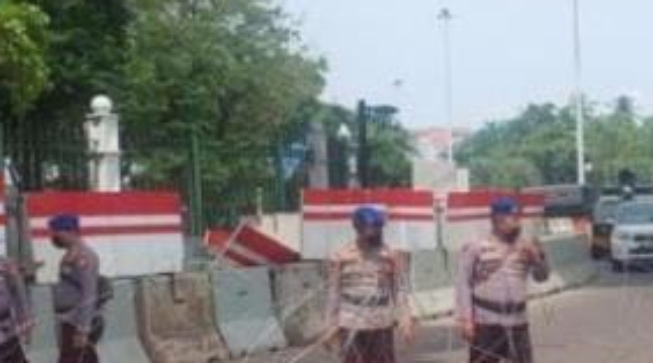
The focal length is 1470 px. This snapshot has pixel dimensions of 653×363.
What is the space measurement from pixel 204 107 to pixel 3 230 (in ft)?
77.7

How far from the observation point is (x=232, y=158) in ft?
110

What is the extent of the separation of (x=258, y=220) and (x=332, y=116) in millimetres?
24032

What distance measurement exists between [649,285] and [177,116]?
46.2 feet

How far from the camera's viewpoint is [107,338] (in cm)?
1533

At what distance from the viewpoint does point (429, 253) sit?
23.8m

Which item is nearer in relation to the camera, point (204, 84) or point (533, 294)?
point (533, 294)

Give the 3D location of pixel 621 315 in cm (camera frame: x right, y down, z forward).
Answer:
(427, 194, 2106)

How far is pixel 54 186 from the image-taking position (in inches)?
702

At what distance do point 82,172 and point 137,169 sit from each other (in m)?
4.01

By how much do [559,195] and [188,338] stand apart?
45029 millimetres

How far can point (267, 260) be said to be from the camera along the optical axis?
18.8m

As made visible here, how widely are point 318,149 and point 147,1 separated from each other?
45.2 ft

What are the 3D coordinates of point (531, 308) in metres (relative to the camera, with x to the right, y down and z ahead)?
(3.21, 1.99, 22.87)

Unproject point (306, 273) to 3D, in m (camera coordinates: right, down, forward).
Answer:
(-0.25, 1.18, 18.81)

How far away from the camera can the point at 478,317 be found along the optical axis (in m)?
9.68

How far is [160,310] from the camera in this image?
16.1m

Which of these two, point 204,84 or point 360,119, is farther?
point 204,84

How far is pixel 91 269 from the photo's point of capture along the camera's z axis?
36.8 feet

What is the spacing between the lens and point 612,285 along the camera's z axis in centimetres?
2891
